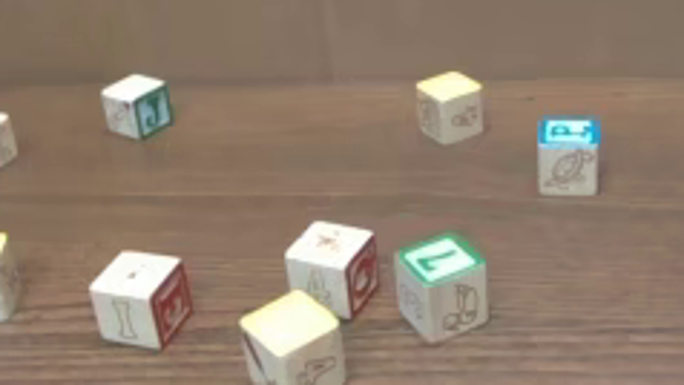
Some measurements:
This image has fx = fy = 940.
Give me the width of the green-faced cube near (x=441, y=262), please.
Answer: 38 mm
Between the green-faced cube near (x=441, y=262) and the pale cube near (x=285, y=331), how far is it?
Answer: 73 mm
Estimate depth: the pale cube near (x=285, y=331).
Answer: 361 mm
